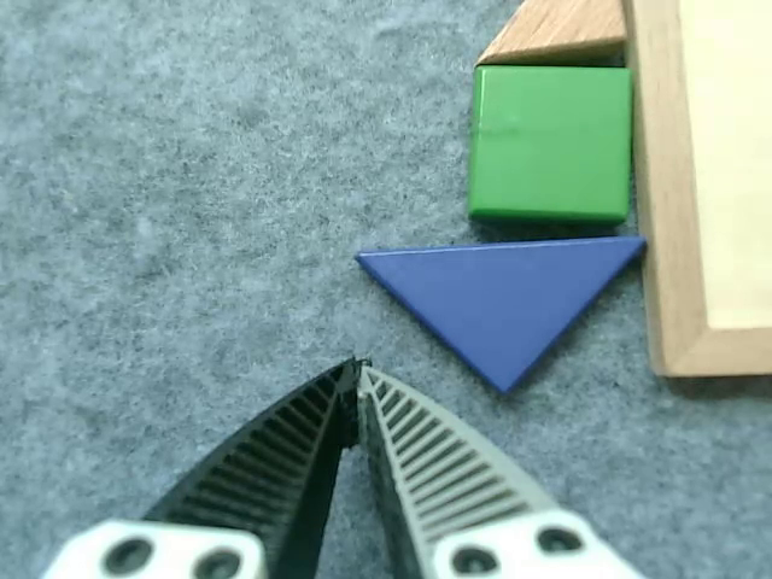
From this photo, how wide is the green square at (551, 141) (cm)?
Around 3.4 cm across.
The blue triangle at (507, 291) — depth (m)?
Depth: 0.116 m.
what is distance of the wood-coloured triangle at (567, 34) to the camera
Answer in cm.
11.9 cm or so.
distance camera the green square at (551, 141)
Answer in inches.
The camera is 4.6 in from the green square at (551, 141).
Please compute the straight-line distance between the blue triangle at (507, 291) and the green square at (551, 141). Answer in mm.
I'd say 34 mm.
